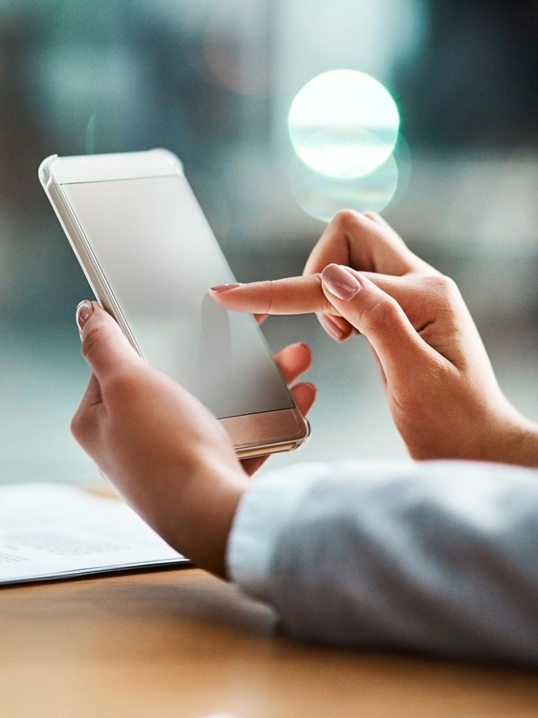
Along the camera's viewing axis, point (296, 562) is 27.4 centimetres out.
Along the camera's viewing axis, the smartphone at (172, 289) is 43.3 centimetres out.
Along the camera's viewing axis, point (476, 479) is 27.9 centimetres out.
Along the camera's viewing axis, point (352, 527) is 27.2 centimetres out.
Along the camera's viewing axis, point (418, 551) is 27.0 centimetres out.
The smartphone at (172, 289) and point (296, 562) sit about 18.5 centimetres from each other.
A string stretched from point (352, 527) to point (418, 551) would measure 1.8 centimetres.
